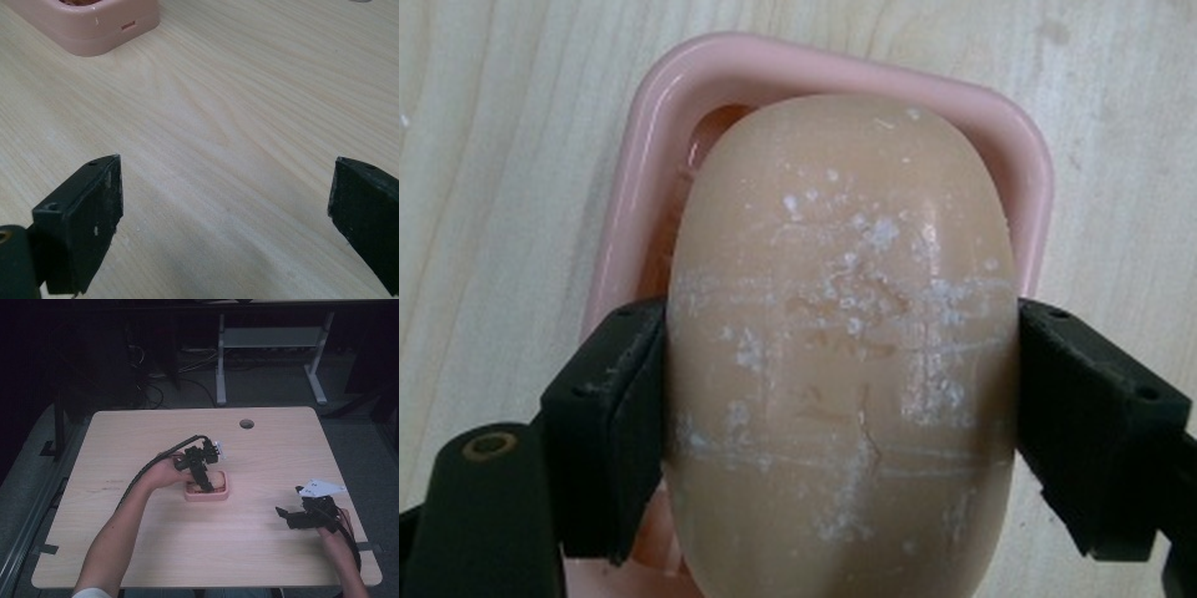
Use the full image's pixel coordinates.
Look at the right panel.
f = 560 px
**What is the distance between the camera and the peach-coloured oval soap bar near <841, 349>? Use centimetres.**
About 7.5 cm from the camera.

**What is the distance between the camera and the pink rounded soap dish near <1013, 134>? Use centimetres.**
About 10.9 cm from the camera.

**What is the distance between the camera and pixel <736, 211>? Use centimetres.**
About 7.9 cm from the camera.

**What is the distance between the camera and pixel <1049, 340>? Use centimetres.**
About 8.3 cm from the camera.

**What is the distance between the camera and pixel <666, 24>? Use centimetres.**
About 13.6 cm from the camera.

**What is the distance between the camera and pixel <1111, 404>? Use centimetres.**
About 7.0 cm from the camera.

